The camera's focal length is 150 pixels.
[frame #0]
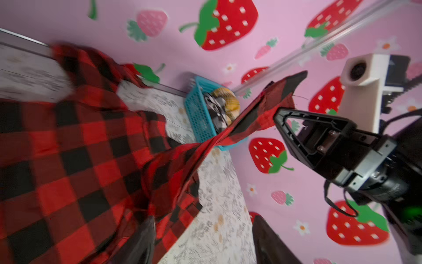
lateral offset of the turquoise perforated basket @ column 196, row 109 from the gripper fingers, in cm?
Left: 2.6 cm
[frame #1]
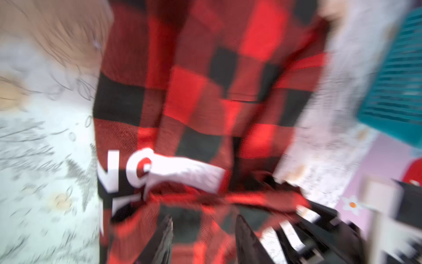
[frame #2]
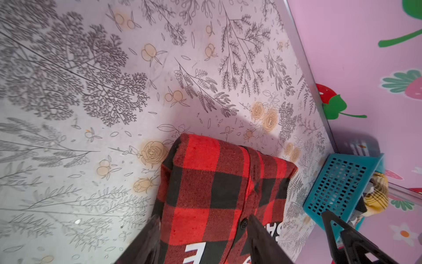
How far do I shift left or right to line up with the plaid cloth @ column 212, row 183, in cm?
Right: 0.9 cm
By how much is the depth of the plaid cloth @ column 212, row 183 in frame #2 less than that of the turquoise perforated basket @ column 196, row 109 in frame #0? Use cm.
35.1 cm
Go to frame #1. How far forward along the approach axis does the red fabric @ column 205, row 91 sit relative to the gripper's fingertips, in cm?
6.3 cm
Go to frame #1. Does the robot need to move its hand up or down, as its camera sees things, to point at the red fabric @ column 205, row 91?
Up
